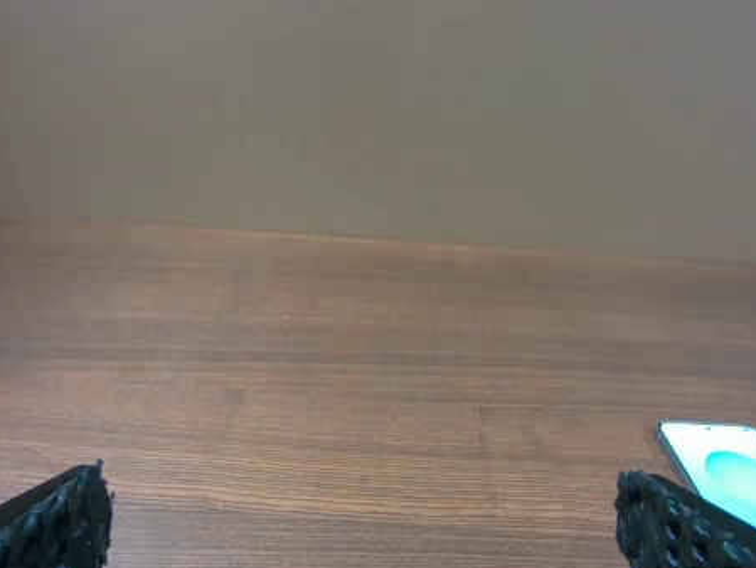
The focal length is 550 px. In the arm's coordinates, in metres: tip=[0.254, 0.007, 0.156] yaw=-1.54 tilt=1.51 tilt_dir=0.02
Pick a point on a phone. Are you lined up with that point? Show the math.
Phone: at (723, 455)
Spot straight below the gripper: below the picture
Error right in the picture ~ 0.233 m
Error up in the picture ~ 0.185 m
Picture right, in the arm's axes = (cos(yaw), sin(yaw)) = (cos(-1.54), sin(-1.54)) = (0.031, -1.000)
Picture up, in the arm's axes = (-sin(yaw), cos(yaw)) = (1.000, 0.031)
Move = error right * picture right + error up * picture up = 0.233 * (0.031, -1.000) + 0.185 * (1.000, 0.031) = (0.192, -0.227) m
Target = tip + move = (0.254, 0.007) + (0.192, -0.227) = (0.446, -0.220) m
Length of the move = sqrt(0.192**2 + (-0.227)**2) = 0.297 m
Lined up (within 0.02 m)? 0.297 >= 0.02, so no
